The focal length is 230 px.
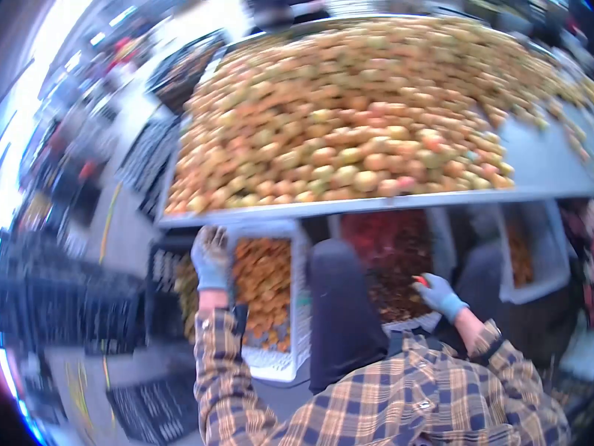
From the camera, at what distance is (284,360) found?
2.394ft

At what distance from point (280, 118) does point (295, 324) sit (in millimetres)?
594

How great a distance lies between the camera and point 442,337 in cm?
38.8

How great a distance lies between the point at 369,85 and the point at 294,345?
2.529ft

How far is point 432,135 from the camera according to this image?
45.3 centimetres

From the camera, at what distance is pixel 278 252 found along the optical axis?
90.0 centimetres

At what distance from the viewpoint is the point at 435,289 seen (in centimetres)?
41.6

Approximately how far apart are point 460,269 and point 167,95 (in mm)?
1421

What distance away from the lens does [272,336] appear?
0.865 metres

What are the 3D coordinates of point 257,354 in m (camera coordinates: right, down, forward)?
(-0.165, 0.529, 0.803)

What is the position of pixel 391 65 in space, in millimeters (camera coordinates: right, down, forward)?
(272, -460, 510)

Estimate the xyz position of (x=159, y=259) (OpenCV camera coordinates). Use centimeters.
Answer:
(-61.9, 16.7, 88.0)

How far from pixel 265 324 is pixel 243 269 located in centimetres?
24.4

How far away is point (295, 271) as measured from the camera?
2.204 ft

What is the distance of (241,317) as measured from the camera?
443 millimetres

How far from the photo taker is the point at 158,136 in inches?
30.01

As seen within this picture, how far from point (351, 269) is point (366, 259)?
355 mm

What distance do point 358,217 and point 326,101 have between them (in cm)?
39.8
